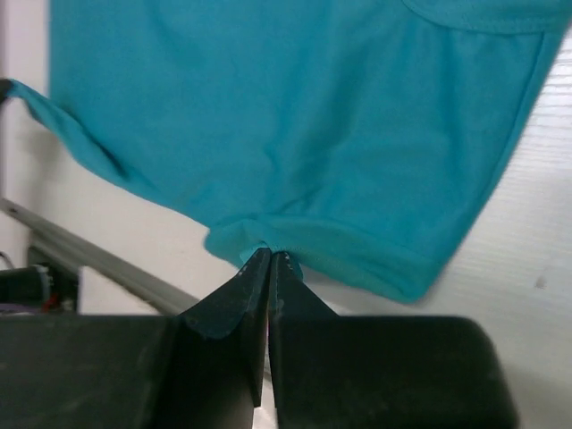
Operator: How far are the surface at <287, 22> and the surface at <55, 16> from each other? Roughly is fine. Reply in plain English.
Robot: Between the surface at <287, 22> and the surface at <55, 16>, the distance is 0.37 m.
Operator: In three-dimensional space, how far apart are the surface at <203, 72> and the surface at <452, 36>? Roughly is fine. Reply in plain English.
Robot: The distance separating the surface at <203, 72> and the surface at <452, 36> is roughly 0.19 m.
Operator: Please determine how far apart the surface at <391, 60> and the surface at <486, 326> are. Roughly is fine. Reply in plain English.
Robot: The straight-line distance between the surface at <391, 60> and the surface at <486, 326> is 0.15 m.
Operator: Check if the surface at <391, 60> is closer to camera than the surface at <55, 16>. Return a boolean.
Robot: true
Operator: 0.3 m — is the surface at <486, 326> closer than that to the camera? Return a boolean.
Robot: true
